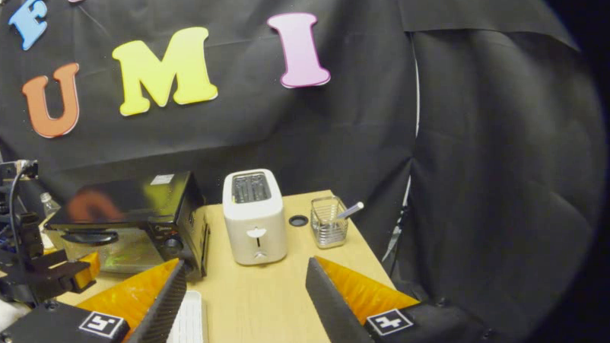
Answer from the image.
distance from camera to point (149, 139): 69.8 centimetres
more distant of point (386, 22) / point (133, 59): point (386, 22)
how much farther point (422, 249) is than point (132, 205): 56.9 centimetres
Euclidean point (133, 59)–point (149, 139): 33.4 centimetres
point (396, 209) or point (231, 103) nearer camera: point (231, 103)
point (231, 103)–point (422, 249) distance: 102.7 centimetres
